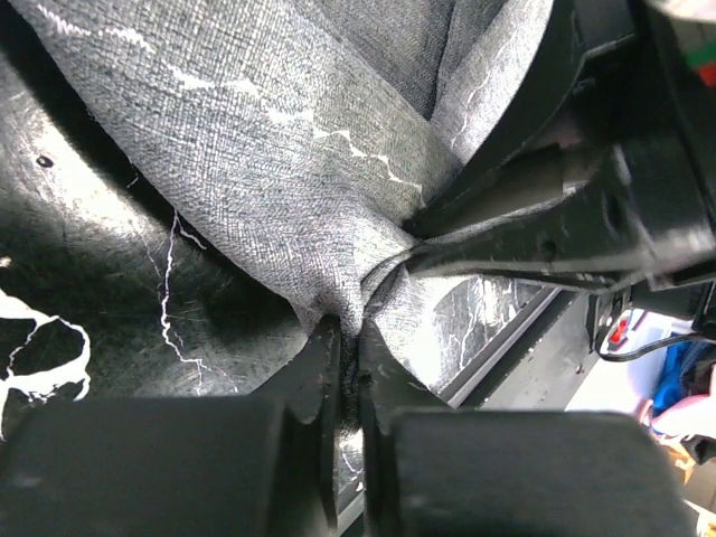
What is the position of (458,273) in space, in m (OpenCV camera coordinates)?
(0.038, 0.000, 0.168)

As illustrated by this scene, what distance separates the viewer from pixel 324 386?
89 millimetres

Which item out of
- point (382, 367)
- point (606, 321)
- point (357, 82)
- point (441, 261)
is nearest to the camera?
point (382, 367)

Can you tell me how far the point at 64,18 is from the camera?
0.089 metres

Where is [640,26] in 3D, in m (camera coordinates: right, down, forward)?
(0.056, -0.049, 0.086)

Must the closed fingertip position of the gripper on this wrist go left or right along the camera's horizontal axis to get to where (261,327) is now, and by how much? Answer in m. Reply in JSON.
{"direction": "left", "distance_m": 0.034}

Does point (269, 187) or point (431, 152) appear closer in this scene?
point (269, 187)

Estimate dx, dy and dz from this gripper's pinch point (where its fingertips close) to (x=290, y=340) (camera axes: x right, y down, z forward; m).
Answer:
(-0.025, 0.007, 0.021)

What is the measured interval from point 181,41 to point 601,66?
9.4 cm

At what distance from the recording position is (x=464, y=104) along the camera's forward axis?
19.0cm

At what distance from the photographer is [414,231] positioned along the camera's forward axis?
0.601 feet

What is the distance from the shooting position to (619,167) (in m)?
0.085

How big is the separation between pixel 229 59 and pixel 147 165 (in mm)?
34

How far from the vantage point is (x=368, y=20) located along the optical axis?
0.519 feet

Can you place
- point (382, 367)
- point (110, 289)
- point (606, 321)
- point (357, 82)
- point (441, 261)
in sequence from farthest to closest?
point (606, 321) → point (441, 261) → point (357, 82) → point (110, 289) → point (382, 367)

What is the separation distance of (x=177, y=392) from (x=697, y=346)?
0.916 meters

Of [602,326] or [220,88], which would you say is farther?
[602,326]

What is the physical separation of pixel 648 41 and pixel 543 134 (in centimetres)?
3.4

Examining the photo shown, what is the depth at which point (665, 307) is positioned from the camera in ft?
1.398

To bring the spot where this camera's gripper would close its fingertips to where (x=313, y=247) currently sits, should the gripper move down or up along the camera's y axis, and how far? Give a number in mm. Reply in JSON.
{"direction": "up", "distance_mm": 27}

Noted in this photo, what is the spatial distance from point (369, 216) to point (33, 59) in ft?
0.335

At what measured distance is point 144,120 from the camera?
0.341 feet

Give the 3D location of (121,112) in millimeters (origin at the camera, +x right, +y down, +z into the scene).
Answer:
(-56, -38, 101)

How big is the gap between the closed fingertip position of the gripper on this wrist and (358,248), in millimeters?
28

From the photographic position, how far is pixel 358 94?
0.148 metres

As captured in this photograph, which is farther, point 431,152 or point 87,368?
point 431,152

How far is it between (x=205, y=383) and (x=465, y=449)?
127mm
